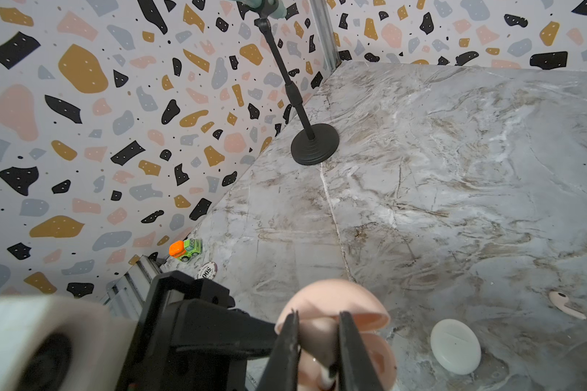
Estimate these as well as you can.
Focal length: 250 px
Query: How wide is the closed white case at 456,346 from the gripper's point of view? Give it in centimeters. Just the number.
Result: 5
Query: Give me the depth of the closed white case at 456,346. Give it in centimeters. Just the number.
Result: 27
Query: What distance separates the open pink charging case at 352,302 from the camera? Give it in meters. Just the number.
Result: 0.10
